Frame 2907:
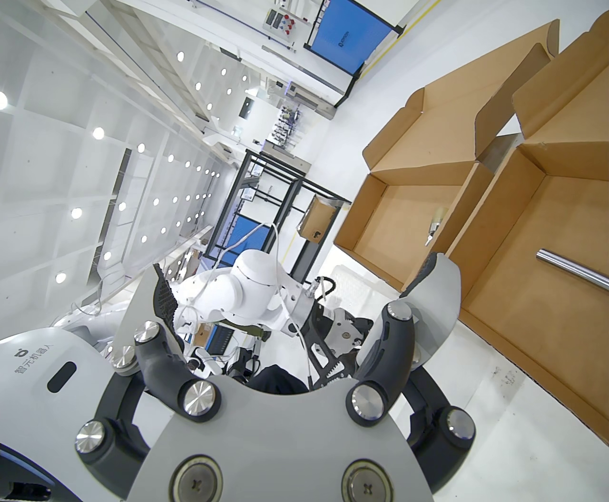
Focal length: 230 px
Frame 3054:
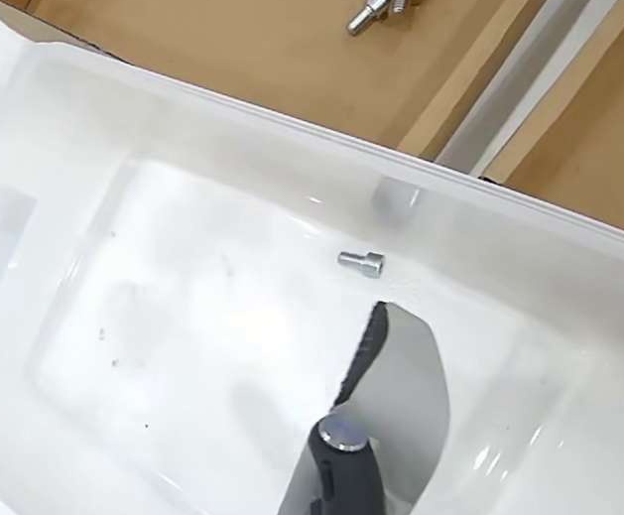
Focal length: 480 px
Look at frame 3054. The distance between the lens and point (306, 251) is 0.3 m.
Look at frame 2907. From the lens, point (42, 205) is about 2.9 m away.
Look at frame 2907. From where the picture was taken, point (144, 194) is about 4.6 m away.
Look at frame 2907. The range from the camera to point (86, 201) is 3.6 m.
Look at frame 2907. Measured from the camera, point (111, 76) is 3.2 m away.
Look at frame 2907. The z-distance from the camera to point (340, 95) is 3.9 m.
